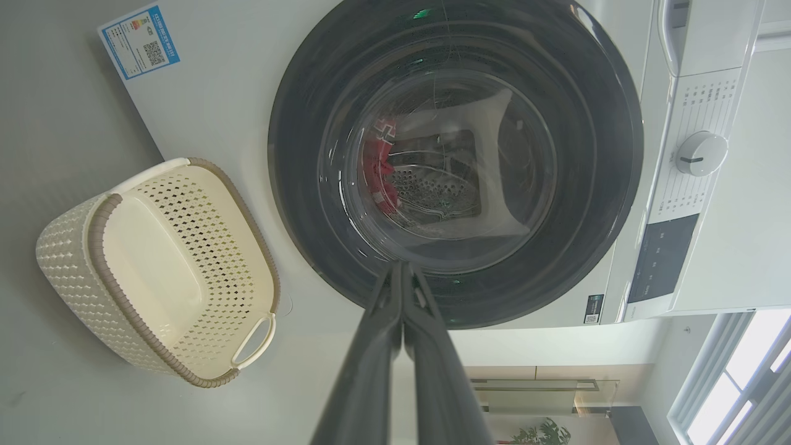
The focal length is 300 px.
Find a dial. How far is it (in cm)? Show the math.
Position in the image: (701, 154)
Edges: (693, 176), (709, 131)
Span in the image = √((709 − 693)² + (176 − 131)²) = 48 px
Physical span ≈ 5.2 cm
Distance from the camera = focal length × physical span / span in the image = 300 × 5.2 / 48 = 32.5 cm
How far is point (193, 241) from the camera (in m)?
0.460
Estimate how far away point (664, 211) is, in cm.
39.1
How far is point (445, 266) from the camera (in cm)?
47.1
